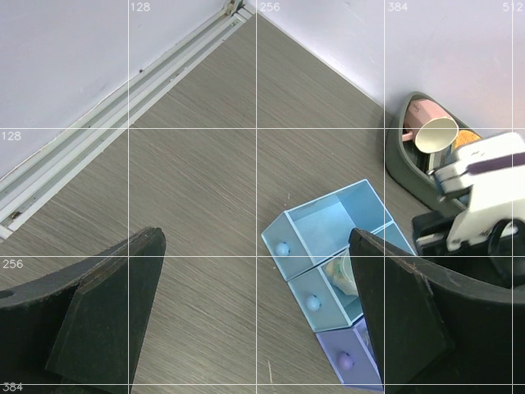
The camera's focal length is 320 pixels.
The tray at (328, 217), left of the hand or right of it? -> Right.
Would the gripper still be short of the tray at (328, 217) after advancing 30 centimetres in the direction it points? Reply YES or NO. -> NO.
